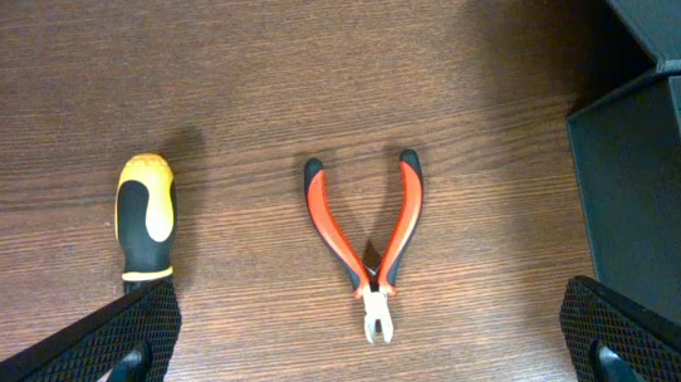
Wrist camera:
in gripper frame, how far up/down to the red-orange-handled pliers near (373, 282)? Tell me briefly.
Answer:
Move the gripper 4 inches down.
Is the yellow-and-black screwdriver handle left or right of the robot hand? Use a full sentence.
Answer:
The yellow-and-black screwdriver handle is positioned to the gripper's left.
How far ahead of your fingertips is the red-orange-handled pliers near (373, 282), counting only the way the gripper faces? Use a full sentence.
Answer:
Along the gripper's pointing direction, the red-orange-handled pliers near (373, 282) lie ahead of the fingertips by 4 inches.
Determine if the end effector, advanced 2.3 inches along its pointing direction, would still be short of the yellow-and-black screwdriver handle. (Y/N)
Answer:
Y
